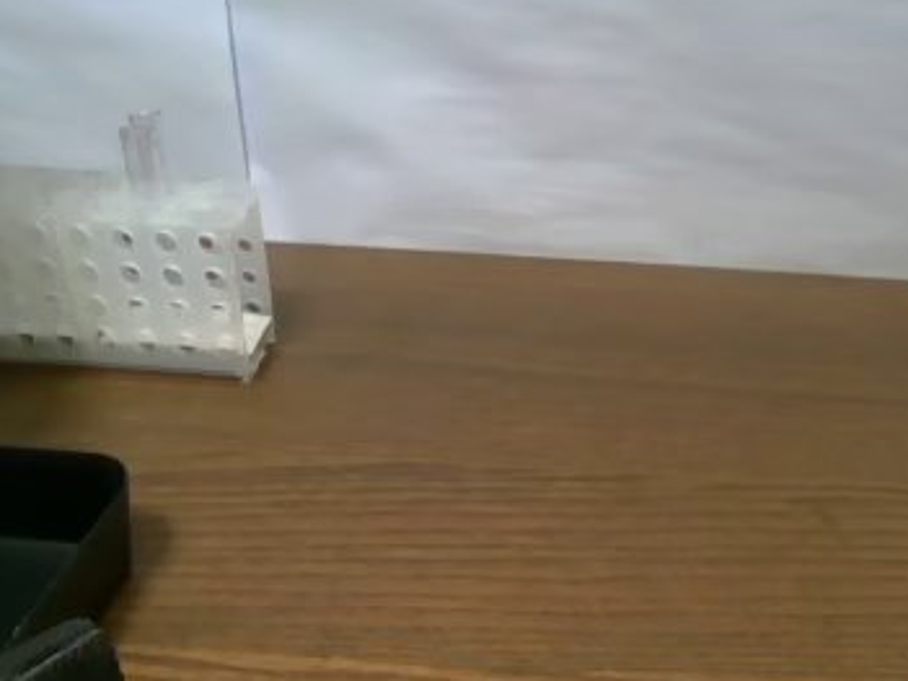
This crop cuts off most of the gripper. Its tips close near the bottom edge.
Q: What's the sideways correction so the jaws line up with the rack seen at x=94, y=280?
(a) right 23.4 cm
(b) left 23.4 cm
A: (b) left 23.4 cm
